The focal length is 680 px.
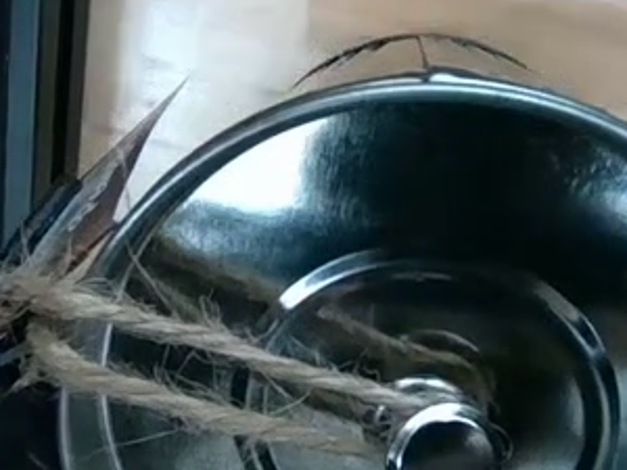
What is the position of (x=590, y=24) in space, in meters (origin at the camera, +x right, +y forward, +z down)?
(0.064, 0.152, -0.049)

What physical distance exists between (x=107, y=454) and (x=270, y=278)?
0.098ft

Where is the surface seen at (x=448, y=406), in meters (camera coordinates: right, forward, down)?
(0.014, 0.072, 0.018)

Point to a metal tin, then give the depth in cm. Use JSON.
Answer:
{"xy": [437, 337], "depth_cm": 7.7}

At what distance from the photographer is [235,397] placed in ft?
0.264

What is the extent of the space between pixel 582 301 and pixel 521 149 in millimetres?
19

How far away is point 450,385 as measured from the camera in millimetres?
76

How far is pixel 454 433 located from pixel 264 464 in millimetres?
24

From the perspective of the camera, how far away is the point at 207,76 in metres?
0.179

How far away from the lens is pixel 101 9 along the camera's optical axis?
0.583 feet

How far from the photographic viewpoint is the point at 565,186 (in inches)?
2.83

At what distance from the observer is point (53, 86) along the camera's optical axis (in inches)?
6.91

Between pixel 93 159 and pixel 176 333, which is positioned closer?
pixel 176 333

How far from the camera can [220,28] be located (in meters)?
0.174

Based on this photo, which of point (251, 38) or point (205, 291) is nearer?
point (205, 291)

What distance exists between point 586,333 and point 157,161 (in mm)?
137

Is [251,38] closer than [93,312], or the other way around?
[93,312]

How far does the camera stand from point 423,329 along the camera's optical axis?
0.077 metres
